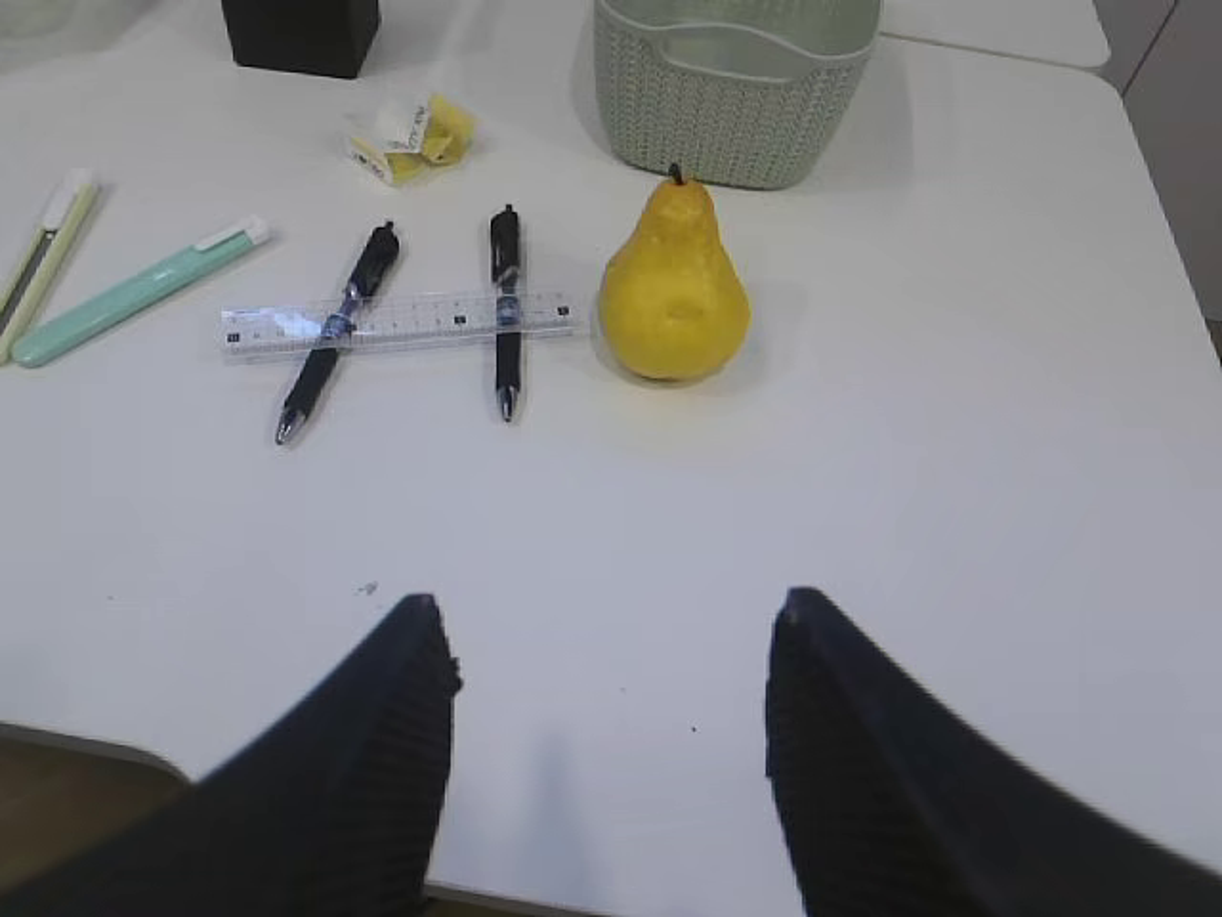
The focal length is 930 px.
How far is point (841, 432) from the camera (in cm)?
43.8
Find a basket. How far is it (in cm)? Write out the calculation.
Pixel: (732, 90)
Edge pixels: (598, 94), (852, 94)
Span in pixels = 852 - 598 = 254 px
Physical span: about 13.6 cm
Depth = focal length * physical span / span in pixels = 930 * 13.6 / 254 = 49.8 cm
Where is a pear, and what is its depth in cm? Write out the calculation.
Pixel: (673, 300)
Edge pixels: (632, 371), (718, 234)
Span in pixels = sqrt((718 - 632)^2 + (371 - 234)^2) = 162 px
Physical span: about 7.2 cm
Depth = focal length * physical span / span in pixels = 930 * 7.2 / 162 = 41.3 cm
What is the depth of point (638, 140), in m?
0.528
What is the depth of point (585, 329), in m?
0.464
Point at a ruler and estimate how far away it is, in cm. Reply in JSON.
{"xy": [426, 319], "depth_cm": 44.1}
